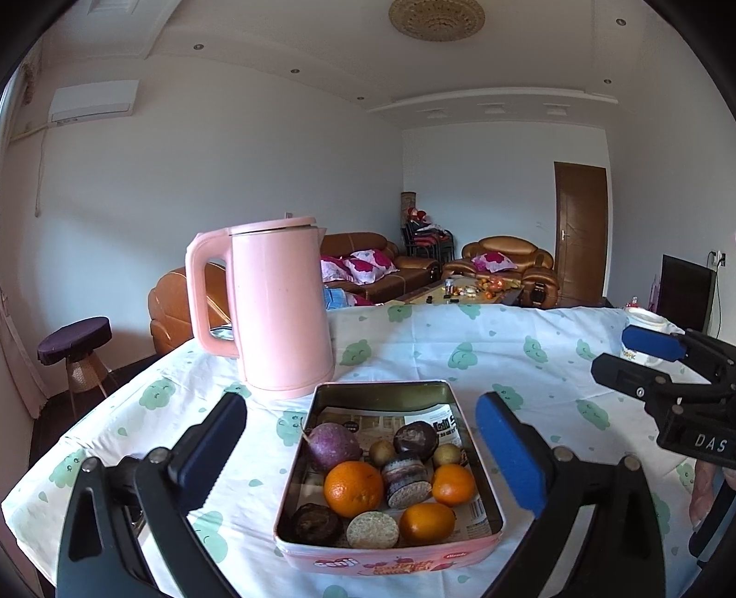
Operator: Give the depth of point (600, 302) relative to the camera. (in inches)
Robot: 128.1 inches.
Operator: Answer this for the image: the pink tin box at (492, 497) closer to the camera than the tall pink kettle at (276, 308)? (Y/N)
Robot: Y.
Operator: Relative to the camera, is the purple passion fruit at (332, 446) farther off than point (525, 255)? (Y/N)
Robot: N.
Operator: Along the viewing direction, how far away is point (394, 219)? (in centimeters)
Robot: 452.5 centimeters.
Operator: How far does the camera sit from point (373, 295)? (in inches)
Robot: 99.0 inches.
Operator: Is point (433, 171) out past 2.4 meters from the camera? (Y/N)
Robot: Y.
